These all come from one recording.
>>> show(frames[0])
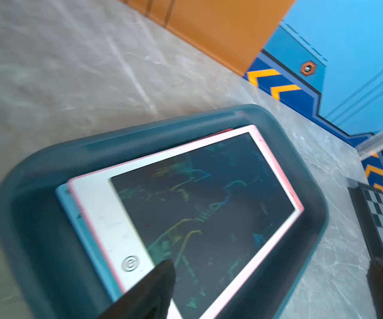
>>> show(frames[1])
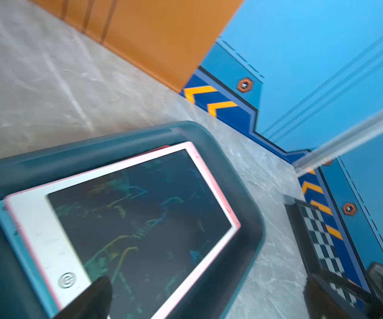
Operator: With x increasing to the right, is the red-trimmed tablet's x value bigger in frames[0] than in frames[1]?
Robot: yes
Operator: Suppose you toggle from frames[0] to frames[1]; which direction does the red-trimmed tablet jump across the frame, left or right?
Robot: left
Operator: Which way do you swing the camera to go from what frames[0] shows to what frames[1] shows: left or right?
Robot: right
